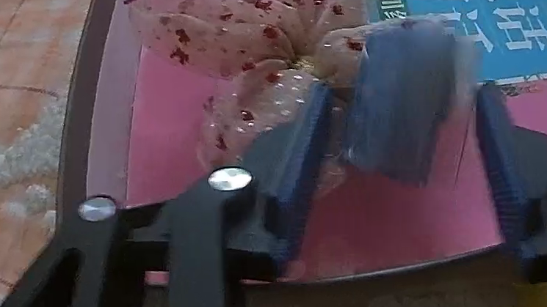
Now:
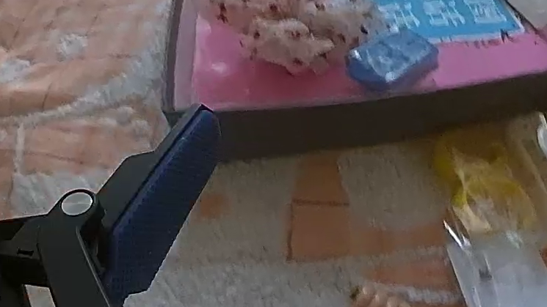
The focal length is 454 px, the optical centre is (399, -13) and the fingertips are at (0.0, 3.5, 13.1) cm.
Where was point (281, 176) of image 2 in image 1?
out of view
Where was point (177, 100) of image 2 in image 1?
[92, 189]
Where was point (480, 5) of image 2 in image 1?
out of view
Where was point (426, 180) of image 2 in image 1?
out of view
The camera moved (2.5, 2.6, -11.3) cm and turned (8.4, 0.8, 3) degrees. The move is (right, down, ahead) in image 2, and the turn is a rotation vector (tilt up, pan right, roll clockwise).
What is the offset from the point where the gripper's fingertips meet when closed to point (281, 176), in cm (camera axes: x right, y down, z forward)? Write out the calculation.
Match in image 1: out of view, so can't triangulate
Depth ≈ 19.1 cm
Right of the camera ≈ -5.4 cm
Down from the camera ≈ 8.8 cm
Offset = (right, down, depth) - fingertips = (-5.4, 8.8, 19.1) - (0.0, 3.5, 13.1) = (-5.4, 5.3, 6.0) cm
Between the fingers? no
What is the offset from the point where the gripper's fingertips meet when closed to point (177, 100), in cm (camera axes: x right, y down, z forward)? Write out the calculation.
Match in image 1: (92, 189)
Lens distortion: too large to triangulate
Depth ≈ 19.0 cm
Right of the camera ≈ -10.4 cm
Down from the camera ≈ 5.3 cm
Offset = (right, down, depth) - fingertips = (-10.4, 5.3, 19.0) - (0.0, 3.5, 13.1) = (-10.4, 1.8, 5.9) cm
Between the fingers? no
